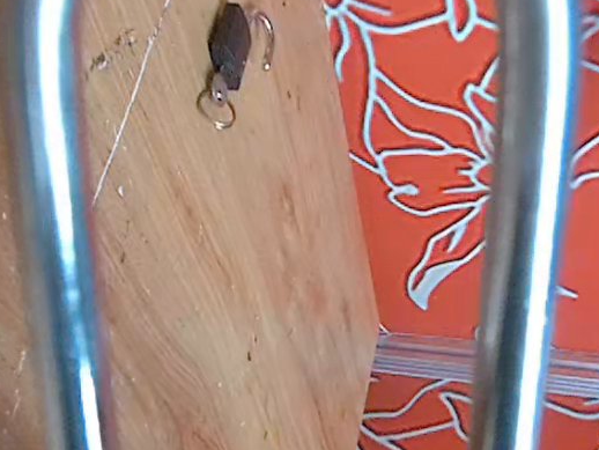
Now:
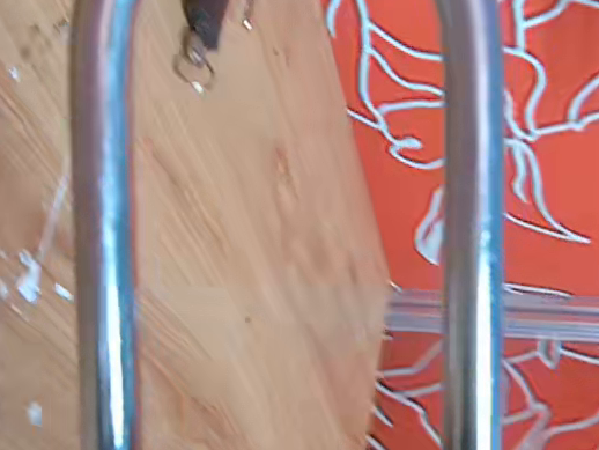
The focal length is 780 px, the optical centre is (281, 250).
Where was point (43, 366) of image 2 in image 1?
hidden
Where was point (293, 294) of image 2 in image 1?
[291, 332]
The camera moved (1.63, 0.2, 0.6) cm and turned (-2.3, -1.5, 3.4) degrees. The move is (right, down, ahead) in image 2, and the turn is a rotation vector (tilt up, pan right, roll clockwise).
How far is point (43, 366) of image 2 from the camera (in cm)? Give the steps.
Match in image 1: hidden, so can't triangulate
Depth by eye ≈ 28.3 cm
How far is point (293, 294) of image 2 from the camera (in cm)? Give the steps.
Match in image 1: (291, 332)
Lens distortion: small
With the camera's turn undone = (291, 332) rotated by (2.3, 1.5, -3.4) degrees = (315, 299)
Parallax in x = 315 - 293 = 22 px
Pixels from centre = 315 - 281 = 34 px
Depth = (focal length × move right - pixels from centre × move ahead) / parallax = (780 × 1.63 - 34 × 0.6) / 22 = (1271.4 - 20.4) / 22 = 1251 / 22 = 56.9 cm
